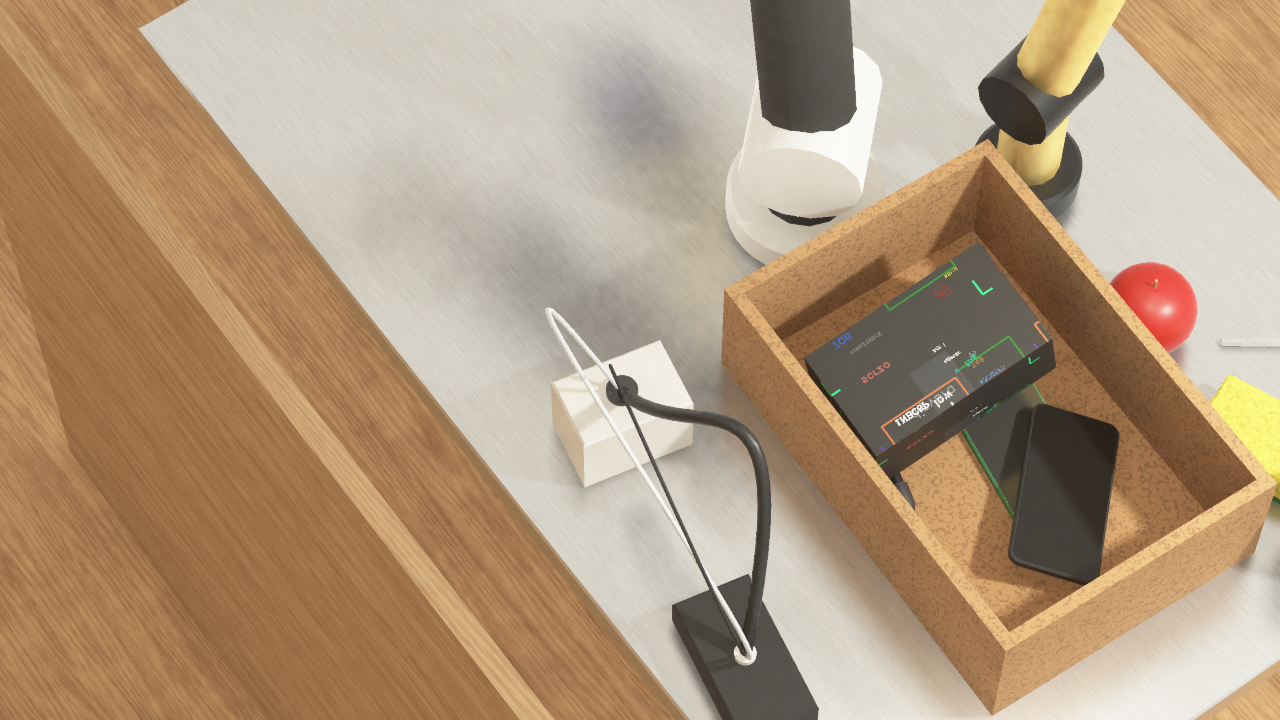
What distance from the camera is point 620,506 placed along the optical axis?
9.544 feet

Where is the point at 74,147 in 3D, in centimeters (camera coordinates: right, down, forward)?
(-44.1, -16.6, 280.9)

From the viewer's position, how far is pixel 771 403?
2.911m

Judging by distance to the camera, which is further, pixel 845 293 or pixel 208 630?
pixel 208 630

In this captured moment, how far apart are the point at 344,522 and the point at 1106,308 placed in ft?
2.101

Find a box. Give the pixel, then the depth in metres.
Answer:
(933, 360), 2.854 metres

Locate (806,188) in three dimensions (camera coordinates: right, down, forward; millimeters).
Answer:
(135, -139, 2918)

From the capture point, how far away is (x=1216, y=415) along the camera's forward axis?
2.814 m

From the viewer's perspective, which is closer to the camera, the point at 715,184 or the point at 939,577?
the point at 939,577

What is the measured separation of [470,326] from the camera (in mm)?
2992

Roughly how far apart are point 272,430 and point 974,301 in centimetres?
56.9

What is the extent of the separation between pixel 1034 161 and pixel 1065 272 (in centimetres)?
12.2

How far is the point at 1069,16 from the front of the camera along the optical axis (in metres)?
2.782

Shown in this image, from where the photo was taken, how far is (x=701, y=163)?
10.078 ft

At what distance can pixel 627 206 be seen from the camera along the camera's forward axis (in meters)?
3.050

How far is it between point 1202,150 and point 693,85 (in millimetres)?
440

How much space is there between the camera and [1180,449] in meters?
2.885
